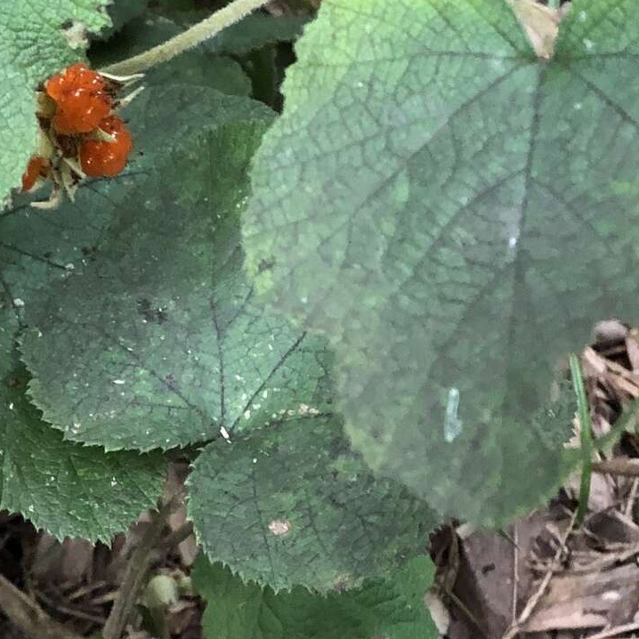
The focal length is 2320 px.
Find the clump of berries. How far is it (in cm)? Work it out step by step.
Location: (77, 132)
Edges: (58, 199), (92, 70)
Span in the image = sqrt((92 - 58)**2 + (199 - 70)**2) = 133 px
Real span ~ 2.0 cm
Depth = focal length * real span / span in the image = 2320 * 2.0 / 133 = 34.9 cm
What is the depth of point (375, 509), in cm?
34.7
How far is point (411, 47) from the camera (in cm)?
29.6
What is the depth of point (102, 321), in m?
0.360
